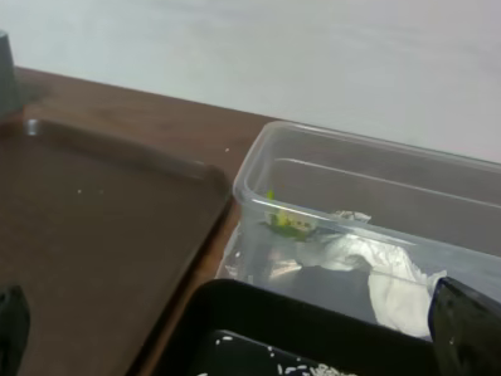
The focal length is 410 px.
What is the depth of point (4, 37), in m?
0.516
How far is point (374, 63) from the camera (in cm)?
54.3
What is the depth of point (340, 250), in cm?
27.3
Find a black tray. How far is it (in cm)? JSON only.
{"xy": [312, 337], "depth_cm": 26.5}
